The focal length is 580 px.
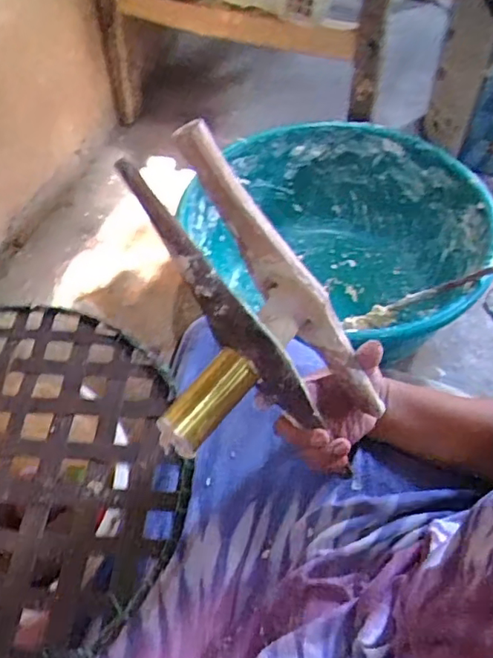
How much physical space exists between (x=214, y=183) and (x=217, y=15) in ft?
2.362

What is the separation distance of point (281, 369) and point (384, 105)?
1067 millimetres

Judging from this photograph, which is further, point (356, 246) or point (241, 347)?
point (356, 246)

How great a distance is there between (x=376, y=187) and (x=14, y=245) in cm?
61.6

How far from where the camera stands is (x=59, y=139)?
3.584ft

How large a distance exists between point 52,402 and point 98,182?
0.705 meters

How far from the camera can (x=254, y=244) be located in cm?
41.3

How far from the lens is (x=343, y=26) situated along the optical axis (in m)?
0.950

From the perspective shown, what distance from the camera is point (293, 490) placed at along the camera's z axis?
539 millimetres

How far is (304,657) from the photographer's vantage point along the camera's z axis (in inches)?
18.40

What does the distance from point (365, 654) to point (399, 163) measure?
740 mm

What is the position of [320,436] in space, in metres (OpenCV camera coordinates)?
(0.059, 0.086, 0.461)

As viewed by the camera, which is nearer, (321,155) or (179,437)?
(179,437)

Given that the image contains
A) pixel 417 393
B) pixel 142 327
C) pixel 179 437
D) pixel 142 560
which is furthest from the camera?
pixel 142 327

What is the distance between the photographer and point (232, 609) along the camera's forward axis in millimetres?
511

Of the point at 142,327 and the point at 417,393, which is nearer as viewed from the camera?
the point at 417,393

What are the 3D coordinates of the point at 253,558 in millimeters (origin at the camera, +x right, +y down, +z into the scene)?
(6, 211, 525)

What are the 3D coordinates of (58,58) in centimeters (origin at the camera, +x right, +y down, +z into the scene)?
(-33.1, -47.6, 103.1)

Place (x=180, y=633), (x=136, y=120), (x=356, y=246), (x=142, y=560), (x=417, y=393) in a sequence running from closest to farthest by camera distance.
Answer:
(x=142, y=560) → (x=180, y=633) → (x=417, y=393) → (x=356, y=246) → (x=136, y=120)

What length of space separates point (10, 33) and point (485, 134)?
81.6cm

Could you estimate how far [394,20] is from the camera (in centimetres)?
138.3

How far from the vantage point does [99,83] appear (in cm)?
111.9

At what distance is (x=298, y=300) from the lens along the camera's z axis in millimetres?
438
